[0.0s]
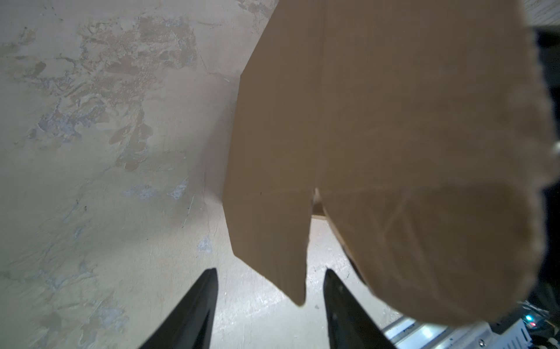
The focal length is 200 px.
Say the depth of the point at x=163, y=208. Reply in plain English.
Looking through the camera, the point at x=163, y=208 is about 23.7 cm away.
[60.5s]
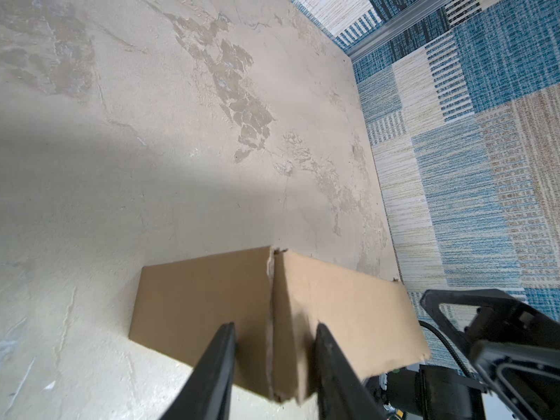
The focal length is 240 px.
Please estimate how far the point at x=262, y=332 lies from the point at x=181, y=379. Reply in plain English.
The distance separating the point at x=262, y=332 and the point at x=181, y=379 is roughly 16.5 cm.
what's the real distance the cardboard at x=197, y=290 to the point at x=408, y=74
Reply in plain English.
Taking depth into account, the cardboard at x=197, y=290 and the point at x=408, y=74 are 79.5 cm apart.
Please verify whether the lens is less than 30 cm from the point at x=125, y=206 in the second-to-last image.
yes
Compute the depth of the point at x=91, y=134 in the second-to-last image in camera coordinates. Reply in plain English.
The estimated depth of the point at x=91, y=134 in the second-to-last image from the camera is 23.7 cm.
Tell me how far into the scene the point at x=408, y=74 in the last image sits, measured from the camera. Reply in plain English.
Along the camera's viewing axis, the point at x=408, y=74 in the last image is 67.4 cm out.
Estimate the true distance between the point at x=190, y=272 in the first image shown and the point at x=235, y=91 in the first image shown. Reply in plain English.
A straight line from the point at x=190, y=272 in the first image shown to the point at x=235, y=91 in the first image shown would be 23.1 cm long.
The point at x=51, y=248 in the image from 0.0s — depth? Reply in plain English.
The depth of the point at x=51, y=248 in the image from 0.0s is 20.8 cm.
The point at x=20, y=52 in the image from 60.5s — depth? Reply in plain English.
Seen from the camera, the point at x=20, y=52 in the image from 60.5s lies at a depth of 15.7 cm.
